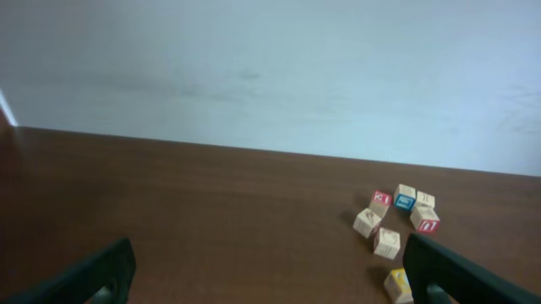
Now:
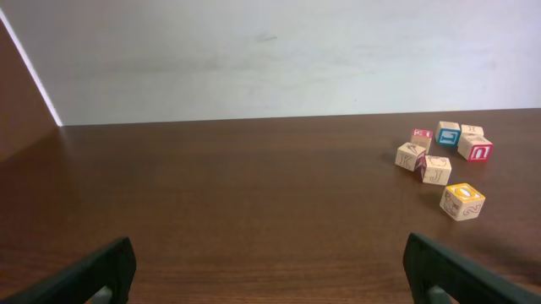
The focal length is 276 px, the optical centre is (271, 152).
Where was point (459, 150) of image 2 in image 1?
[411, 217]
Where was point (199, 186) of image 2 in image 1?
[164, 233]
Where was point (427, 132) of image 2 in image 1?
[386, 197]
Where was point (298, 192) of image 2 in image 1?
[260, 252]
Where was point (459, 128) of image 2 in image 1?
[414, 196]
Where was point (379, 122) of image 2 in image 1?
[346, 170]
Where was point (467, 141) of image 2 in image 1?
[418, 213]
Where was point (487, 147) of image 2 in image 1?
[434, 222]
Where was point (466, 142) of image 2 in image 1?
[418, 213]
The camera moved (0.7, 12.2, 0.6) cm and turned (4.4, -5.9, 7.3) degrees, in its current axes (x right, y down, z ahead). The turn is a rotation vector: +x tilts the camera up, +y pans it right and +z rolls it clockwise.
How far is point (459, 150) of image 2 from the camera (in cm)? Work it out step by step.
In image 1: (411, 217)
Lens distortion: small
Corrected for the turn = (411, 217) rotated by (-4.4, 5.9, -7.3) degrees = (461, 223)
Parallax in y = 223 - 150 = 73 px
Pixels from centre = 223 - 152 = 71 px
Depth = (focal length * move down - pixels from centre * move ahead) / parallax = (276 * 12.2 - 71 * 0.6) / 73 = (3367.2 - 42.6) / 73 = 3324.6 / 73 = 45.5 cm
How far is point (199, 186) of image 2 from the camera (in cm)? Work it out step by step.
In image 1: (164, 233)
Lens distortion: small
Corrected for the turn = (164, 233) rotated by (-4.4, 5.9, -7.3) degrees = (205, 265)
Parallax in y = 265 - 186 = 79 px
Pixels from centre = 265 - 152 = 113 px
Depth = (focal length * move down - pixels from centre * move ahead) / parallax = (276 * 12.2 - 113 * 0.6) / 79 = (3367.2 - 67.8) / 79 = 3299.4 / 79 = 41.8 cm
